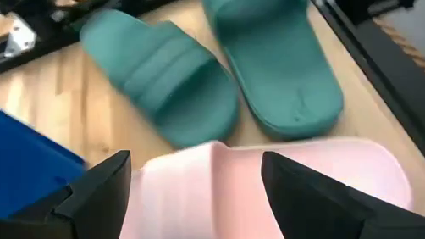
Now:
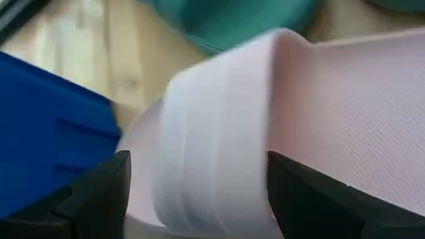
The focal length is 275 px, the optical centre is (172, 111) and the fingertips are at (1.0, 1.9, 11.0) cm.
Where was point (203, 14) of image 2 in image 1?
[166, 113]
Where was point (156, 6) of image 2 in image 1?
[134, 101]
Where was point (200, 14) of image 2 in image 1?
[164, 113]
